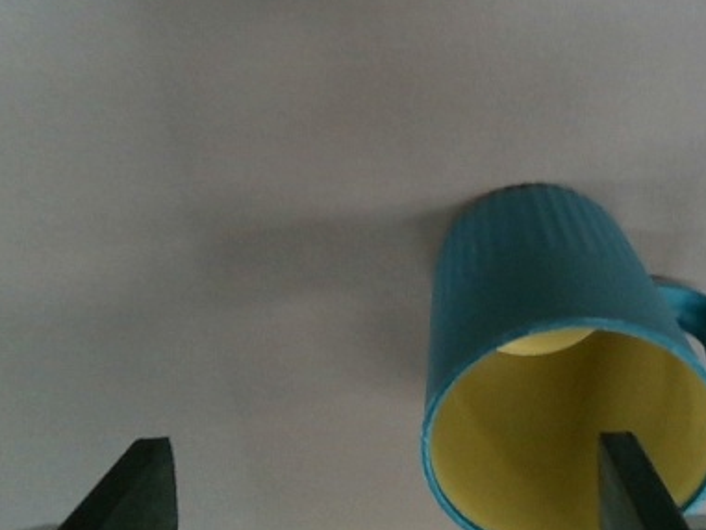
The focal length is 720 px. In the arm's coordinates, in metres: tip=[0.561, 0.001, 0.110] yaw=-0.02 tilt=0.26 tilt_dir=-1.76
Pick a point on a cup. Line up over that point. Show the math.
Cup: pixel (538, 391)
Spot straight below the gripper: (415, 238)
Error right in the image: about 0.046 m
Error up in the image: about -0.053 m
Image right, in the arm's axes = (cos(yaw), sin(yaw)) = (cos(-0.02), sin(-0.02)) = (1.000, -0.020)
Image up, in the arm's axes = (-sin(yaw), cos(yaw)) = (0.020, 1.000)
Move = error right * image right + error up * image up = 0.046 * (1.000, -0.020) + (-0.053) * (0.020, 1.000) = (0.045, -0.054) m
Target = tip + move = (0.561, 0.001) + (0.045, -0.054) = (0.606, -0.053) m
Distance to move = sqrt(0.045^2 + (-0.054)^2) = 0.070 m
Already lined up (within 0.02 m)? 0.070 >= 0.02, so no
